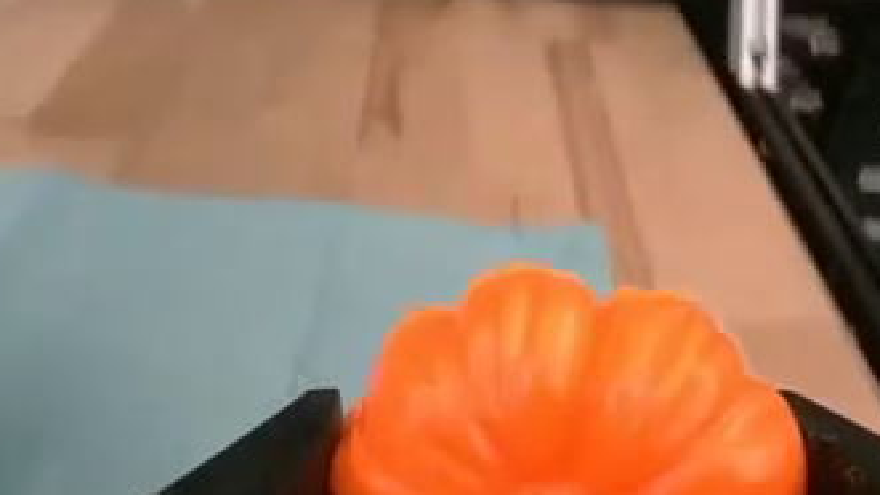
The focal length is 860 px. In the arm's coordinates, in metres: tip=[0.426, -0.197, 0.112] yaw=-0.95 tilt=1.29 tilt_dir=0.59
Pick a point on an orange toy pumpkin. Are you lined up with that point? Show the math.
Orange toy pumpkin: at (570, 464)
Going straight down, the gripper lands at: (555, 440)
Offset right in the picture ≈ -0.002 m
Offset up in the picture ≈ -0.018 m
Picture right, in the arm's axes = (cos(yaw), sin(yaw)) = (cos(-0.95), sin(-0.95)) = (0.582, -0.813)
Picture up, in the arm's axes = (-sin(yaw), cos(yaw)) = (0.813, 0.582)
Move = offset right · picture right + offset up · picture up = -0.002 · (0.582, -0.813) + (-0.018) · (0.813, 0.582) = (-0.016, -0.009) m
Goal = tip + move = (0.426, -0.197) + (-0.016, -0.009) = (0.410, -0.206) m
Length of the move = √((-0.016)² + (-0.009)²) = 0.018 m
Lined up (within 0.02 m)? 0.018 < 0.02, so yes
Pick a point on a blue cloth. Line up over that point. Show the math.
Blue cloth: at (128, 318)
Going straight down, the gripper lands at: (555, 440)
Offset right in the picture ≈ -0.111 m
Offset up in the picture ≈ 0.144 m
Picture right, in the arm's axes = (cos(yaw), sin(yaw)) = (cos(-0.95), sin(-0.95)) = (0.582, -0.813)
Picture up, in the arm's axes = (-sin(yaw), cos(yaw)) = (0.813, 0.582)
Move = offset right · picture right + offset up · picture up = -0.111 · (0.582, -0.813) + 0.144 · (0.813, 0.582) = (0.052, 0.174) m
Goal = tip + move = (0.426, -0.197) + (0.052, 0.174) = (0.478, -0.023) m
Length of the move = √(0.052² + 0.174²) = 0.182 m
Lined up to begin with (within 0.02 m)? 0.182 ≥ 0.02, so no
